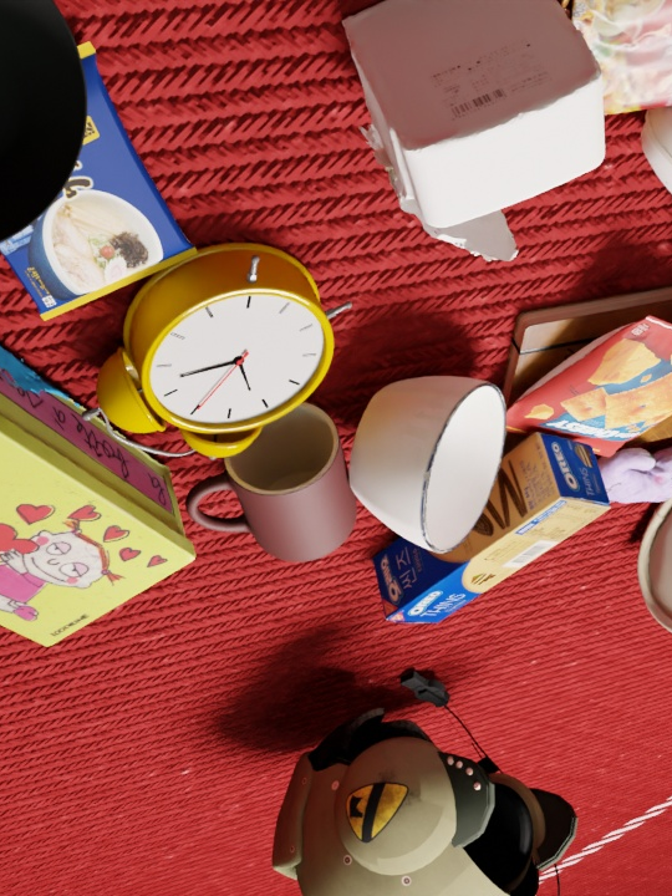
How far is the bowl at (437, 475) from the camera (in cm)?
74.0
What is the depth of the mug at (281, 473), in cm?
73.8
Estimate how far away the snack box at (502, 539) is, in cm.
85.7
